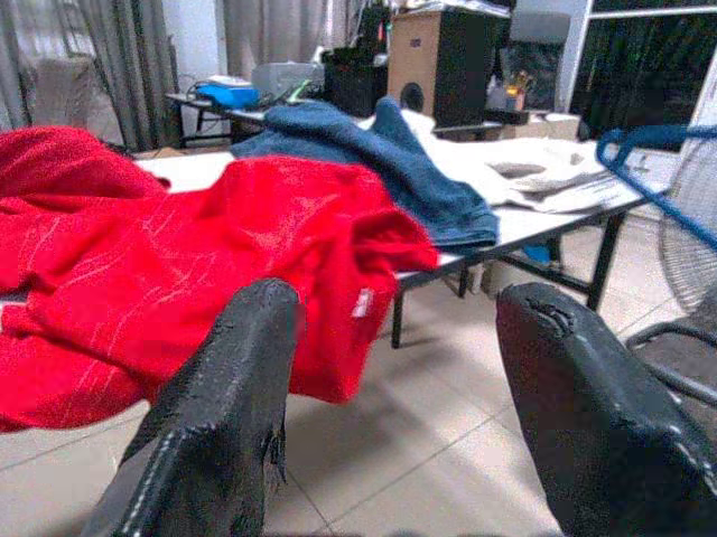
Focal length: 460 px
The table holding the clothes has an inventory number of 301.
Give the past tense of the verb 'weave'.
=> Wove
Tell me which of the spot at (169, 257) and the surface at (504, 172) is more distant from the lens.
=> the surface at (504, 172)
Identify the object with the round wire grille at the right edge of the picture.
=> A fan
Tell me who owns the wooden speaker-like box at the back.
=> Can't tell from the photo
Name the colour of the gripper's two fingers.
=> The gripper's fingers are black.
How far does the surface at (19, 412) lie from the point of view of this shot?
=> about 0.254m
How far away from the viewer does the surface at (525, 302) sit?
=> about 0.087m
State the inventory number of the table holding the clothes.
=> 301
